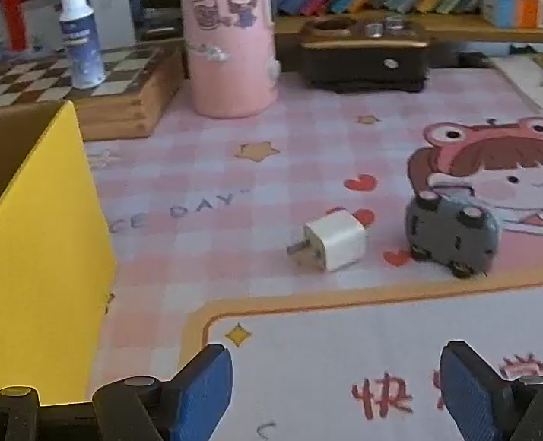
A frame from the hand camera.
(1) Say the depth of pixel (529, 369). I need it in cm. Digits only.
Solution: 26.5
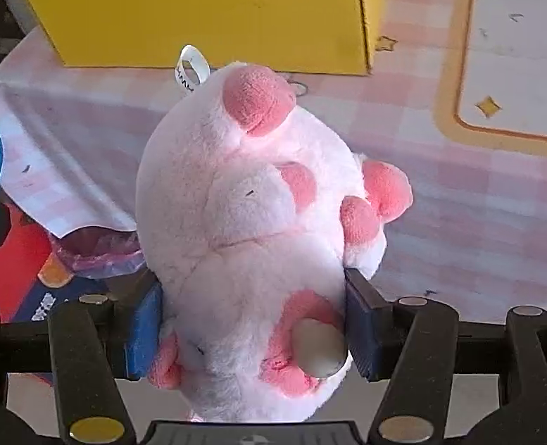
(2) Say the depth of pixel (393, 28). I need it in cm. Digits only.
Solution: 32.5
